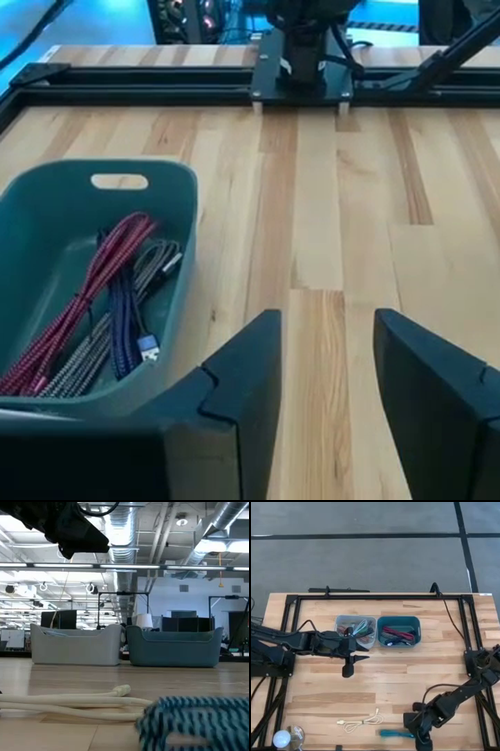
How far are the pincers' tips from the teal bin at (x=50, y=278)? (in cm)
34.1 cm
